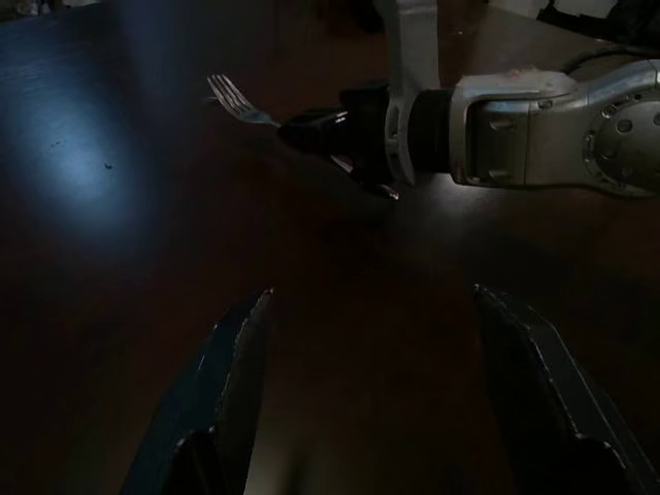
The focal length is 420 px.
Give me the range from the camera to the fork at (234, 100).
371 mm
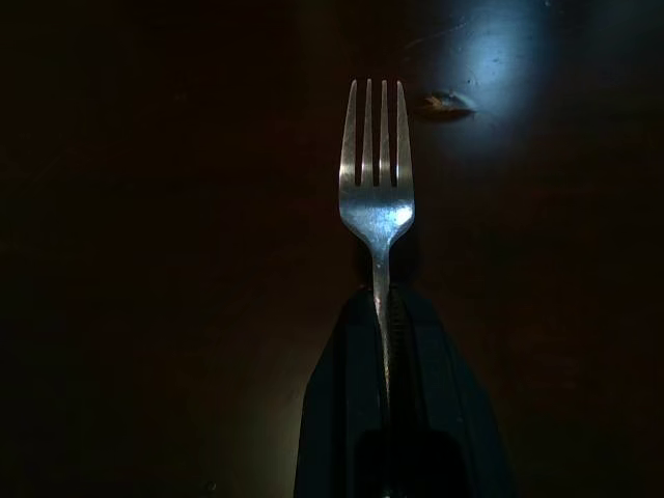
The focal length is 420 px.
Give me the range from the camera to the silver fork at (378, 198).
121 mm
